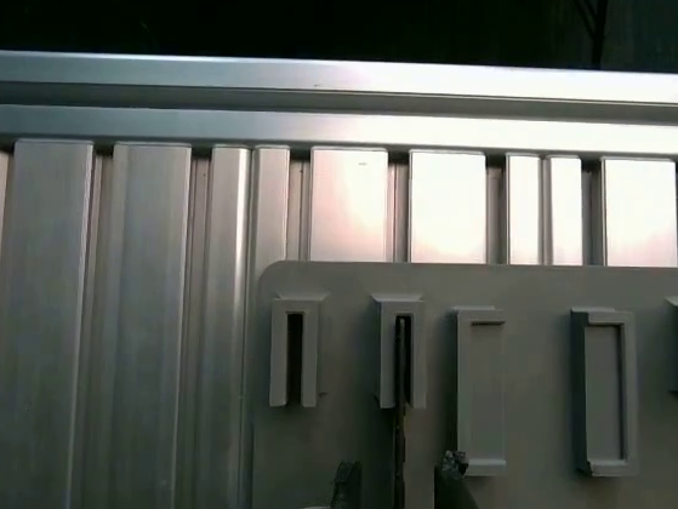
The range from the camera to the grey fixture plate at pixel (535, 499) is 17.7 cm.
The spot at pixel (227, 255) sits 19.1 cm from the camera.
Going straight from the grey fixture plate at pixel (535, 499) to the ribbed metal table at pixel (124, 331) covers 17.1 cm.
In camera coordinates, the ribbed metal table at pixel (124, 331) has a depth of 18.8 cm.
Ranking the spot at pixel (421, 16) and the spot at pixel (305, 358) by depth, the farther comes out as the spot at pixel (421, 16).
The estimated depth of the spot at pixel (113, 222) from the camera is 19.2 cm.
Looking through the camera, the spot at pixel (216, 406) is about 18.6 cm away.
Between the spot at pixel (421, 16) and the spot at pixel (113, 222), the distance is 100.1 cm.
